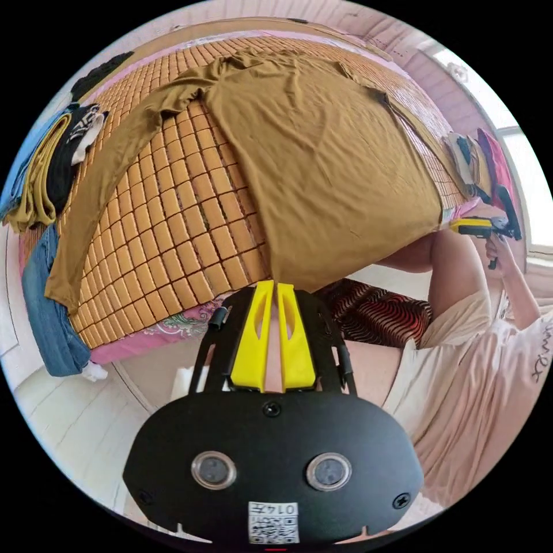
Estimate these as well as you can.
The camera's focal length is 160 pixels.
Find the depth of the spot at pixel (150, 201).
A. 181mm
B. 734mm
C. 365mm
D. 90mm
A. 181mm
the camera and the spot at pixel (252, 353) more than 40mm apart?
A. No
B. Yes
B. Yes
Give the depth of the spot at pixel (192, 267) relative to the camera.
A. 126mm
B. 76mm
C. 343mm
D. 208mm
D. 208mm
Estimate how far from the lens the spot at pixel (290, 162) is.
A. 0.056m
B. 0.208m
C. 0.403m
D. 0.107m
B. 0.208m
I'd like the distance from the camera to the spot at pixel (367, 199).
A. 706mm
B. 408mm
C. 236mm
C. 236mm
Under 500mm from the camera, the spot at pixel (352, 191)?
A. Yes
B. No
A. Yes
